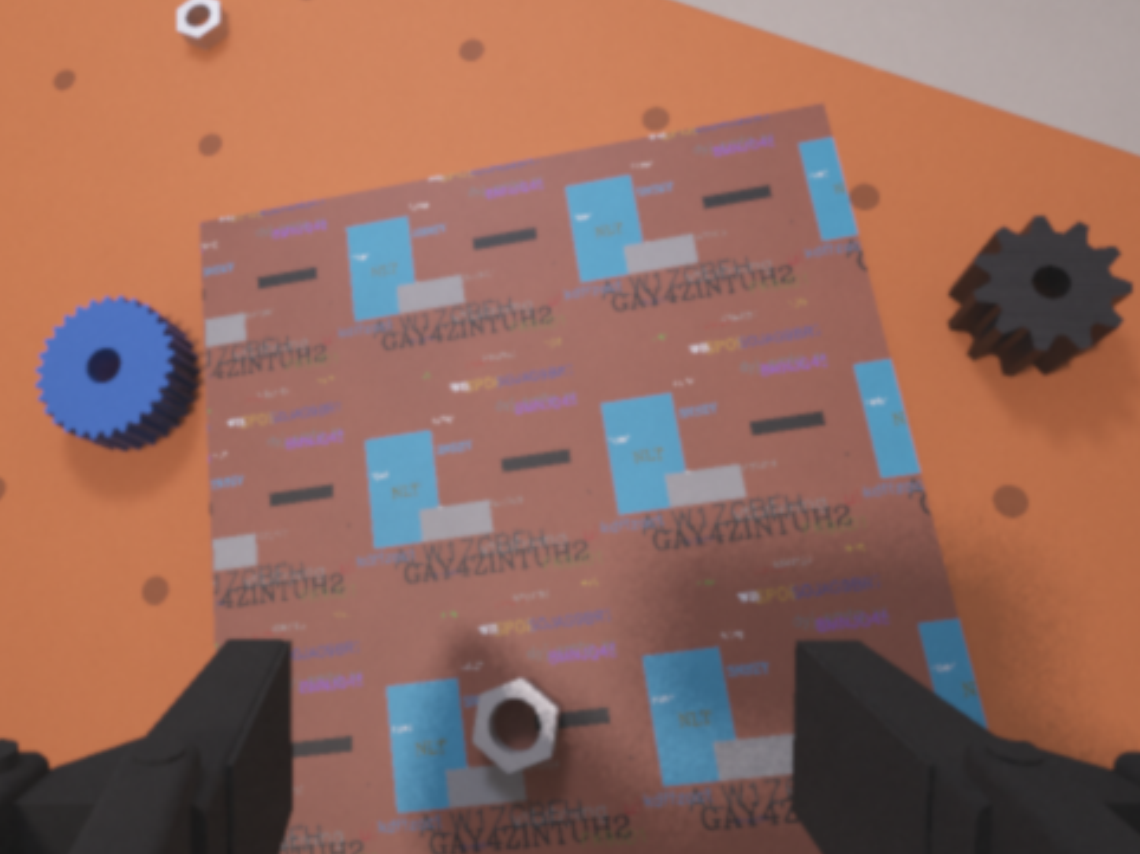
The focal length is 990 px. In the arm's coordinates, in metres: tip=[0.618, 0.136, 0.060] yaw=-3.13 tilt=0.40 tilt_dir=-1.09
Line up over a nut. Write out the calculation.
Nut: pixel (488, 732)
Where the gripper would land: (579, 704)
Gap right in the image ≈ -0.018 m
Gap up in the image ≈ -0.005 m
Image right, in the arm's axes = (cos(yaw), sin(yaw)) = (cos(-3.13), sin(-3.13)) = (-1.000, -0.012)
Image up, in the arm's axes = (-sin(yaw), cos(yaw)) = (0.012, -1.000)
Move = gap right × image right + gap up × image up = -0.018 × (-1.000, -0.012) + (-0.005) × (0.012, -1.000) = (0.018, 0.005) m
New position = tip + move = (0.618, 0.136) + (0.018, 0.005) = (0.636, 0.141) m
Distance to move = √(0.018² + 0.005²) = 0.019 m
Already lined up (within 0.02 m)? 0.019 < 0.02, so yes
